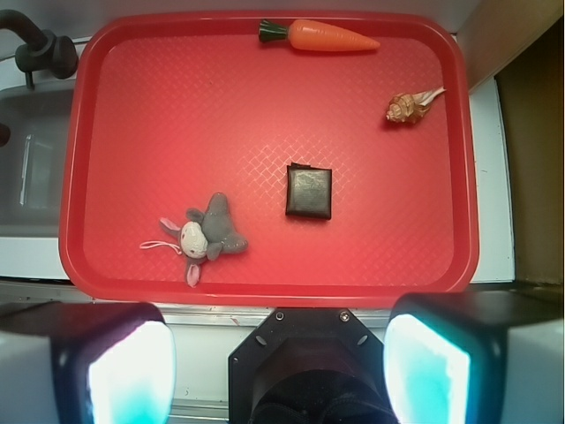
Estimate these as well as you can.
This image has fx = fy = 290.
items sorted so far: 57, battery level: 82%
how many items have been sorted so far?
57 items have been sorted so far.
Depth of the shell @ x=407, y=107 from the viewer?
The depth of the shell @ x=407, y=107 is 27.4 cm.
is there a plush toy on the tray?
yes, there's a small grey and white plush toy on the tray.
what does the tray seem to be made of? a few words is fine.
hard, textured plastic
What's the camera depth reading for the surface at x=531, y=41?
The estimated depth of the surface at x=531, y=41 from the camera is 20.9 cm.
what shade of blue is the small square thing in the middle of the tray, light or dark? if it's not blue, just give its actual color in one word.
black
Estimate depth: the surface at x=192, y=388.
The surface at x=192, y=388 is at a depth of 27.9 cm.
